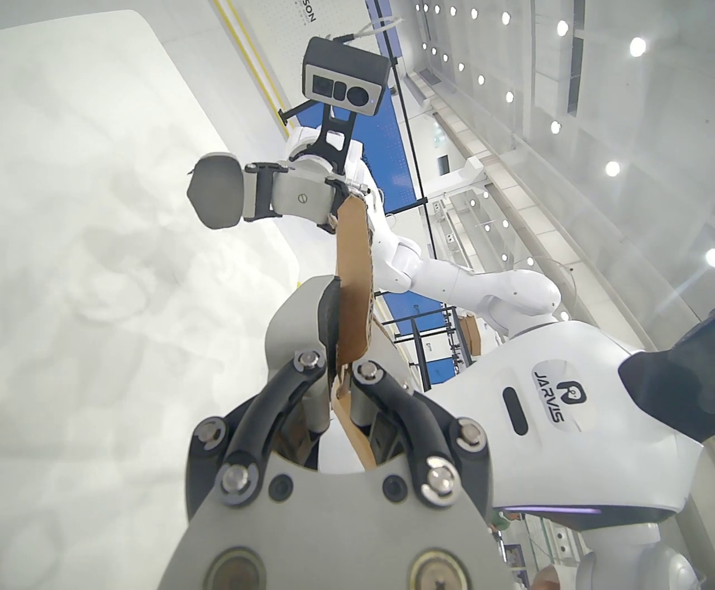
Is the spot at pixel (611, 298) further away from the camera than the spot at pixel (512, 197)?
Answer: no
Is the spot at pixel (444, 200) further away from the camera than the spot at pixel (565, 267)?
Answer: yes
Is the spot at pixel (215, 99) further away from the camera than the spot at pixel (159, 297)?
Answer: yes
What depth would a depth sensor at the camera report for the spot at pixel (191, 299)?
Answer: 0.38 m
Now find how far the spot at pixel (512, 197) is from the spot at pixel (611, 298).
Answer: 2.33 m
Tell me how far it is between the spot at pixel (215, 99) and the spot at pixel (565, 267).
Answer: 4.96 m
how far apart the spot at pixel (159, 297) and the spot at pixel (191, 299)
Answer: 0.05 m
